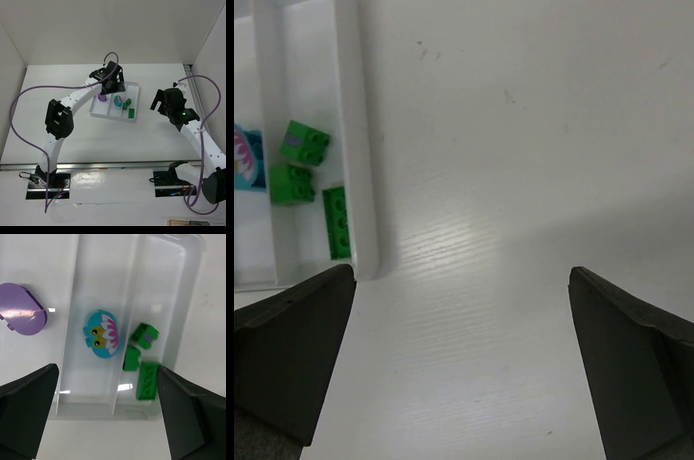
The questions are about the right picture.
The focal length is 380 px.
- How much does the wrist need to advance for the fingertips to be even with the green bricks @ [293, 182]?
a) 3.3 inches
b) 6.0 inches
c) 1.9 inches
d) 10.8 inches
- b
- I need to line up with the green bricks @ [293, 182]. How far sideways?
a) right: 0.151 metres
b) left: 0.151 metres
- b
